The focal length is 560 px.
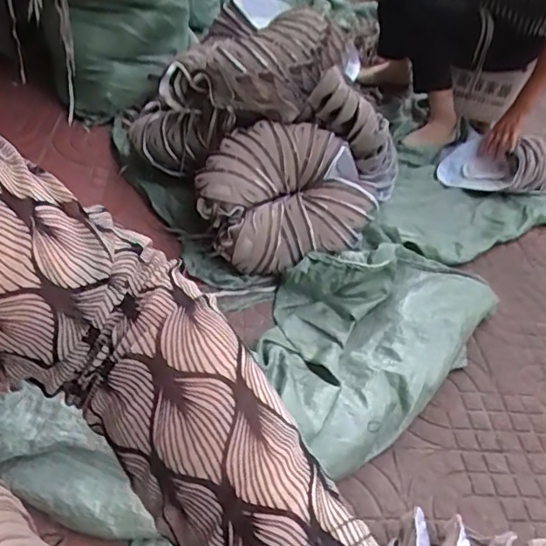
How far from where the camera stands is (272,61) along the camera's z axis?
1.231m

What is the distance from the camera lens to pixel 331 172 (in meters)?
1.350

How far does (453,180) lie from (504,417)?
809 mm

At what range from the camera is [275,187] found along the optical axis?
1.207m

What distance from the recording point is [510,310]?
4.173 ft

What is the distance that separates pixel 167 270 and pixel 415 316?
93.0 cm

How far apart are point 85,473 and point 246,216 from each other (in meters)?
0.588

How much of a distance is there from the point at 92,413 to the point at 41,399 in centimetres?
63.6

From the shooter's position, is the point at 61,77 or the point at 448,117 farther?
the point at 448,117

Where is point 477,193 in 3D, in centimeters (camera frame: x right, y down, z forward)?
(58.6, -22.9, 159.2)

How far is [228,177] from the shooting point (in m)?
1.165

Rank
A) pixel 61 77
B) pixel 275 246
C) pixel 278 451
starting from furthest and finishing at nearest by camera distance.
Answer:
1. pixel 61 77
2. pixel 275 246
3. pixel 278 451

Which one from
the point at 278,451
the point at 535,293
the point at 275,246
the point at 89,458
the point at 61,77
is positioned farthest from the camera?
the point at 61,77

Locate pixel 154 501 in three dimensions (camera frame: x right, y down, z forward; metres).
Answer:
(-0.048, 0.093, 0.225)

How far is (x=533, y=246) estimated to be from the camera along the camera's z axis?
1.472 m

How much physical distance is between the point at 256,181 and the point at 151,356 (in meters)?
0.978

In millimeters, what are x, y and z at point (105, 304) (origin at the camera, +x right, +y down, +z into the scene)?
(-71, 13, 234)

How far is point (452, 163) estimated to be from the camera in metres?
1.615

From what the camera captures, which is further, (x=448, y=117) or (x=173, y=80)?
(x=448, y=117)

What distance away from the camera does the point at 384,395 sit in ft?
3.267

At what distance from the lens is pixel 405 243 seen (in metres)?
1.301

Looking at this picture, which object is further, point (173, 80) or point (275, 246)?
point (173, 80)

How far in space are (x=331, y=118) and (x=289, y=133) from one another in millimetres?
102
